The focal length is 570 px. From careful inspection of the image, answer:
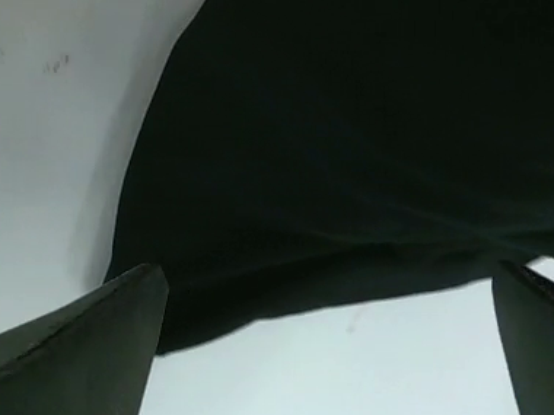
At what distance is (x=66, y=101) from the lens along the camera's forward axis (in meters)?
0.171

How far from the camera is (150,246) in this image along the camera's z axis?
0.181m

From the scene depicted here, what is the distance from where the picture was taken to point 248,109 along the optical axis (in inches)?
6.94

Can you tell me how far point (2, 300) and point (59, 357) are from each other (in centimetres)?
8.9

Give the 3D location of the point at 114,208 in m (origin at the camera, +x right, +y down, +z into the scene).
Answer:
(-0.050, 0.000, 0.182)

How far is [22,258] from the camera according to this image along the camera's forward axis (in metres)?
0.174

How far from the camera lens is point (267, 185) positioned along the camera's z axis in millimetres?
183

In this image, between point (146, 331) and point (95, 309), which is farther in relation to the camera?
point (146, 331)

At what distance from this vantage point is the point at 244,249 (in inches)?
7.43

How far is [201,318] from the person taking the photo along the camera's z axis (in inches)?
7.65

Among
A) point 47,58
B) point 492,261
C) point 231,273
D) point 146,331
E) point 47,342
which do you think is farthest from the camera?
point 492,261

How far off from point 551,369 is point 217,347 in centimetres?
12.4

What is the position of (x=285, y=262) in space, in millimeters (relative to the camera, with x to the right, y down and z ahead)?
(3, 19, 196)

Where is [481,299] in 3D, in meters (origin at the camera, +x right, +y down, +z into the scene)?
(0.092, 0.041, 0.249)

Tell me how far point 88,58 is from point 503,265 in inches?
5.14

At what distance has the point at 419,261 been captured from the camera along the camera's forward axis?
0.709ft

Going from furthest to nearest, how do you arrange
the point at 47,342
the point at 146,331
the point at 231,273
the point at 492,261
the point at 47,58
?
1. the point at 492,261
2. the point at 231,273
3. the point at 47,58
4. the point at 146,331
5. the point at 47,342

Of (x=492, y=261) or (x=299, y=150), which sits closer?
(x=299, y=150)

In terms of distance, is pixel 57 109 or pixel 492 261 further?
pixel 492 261

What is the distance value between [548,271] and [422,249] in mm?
94

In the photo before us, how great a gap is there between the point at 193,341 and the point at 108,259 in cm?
3.9

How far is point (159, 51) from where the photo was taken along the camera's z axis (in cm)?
17.8

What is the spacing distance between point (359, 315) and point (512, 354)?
9.6 centimetres
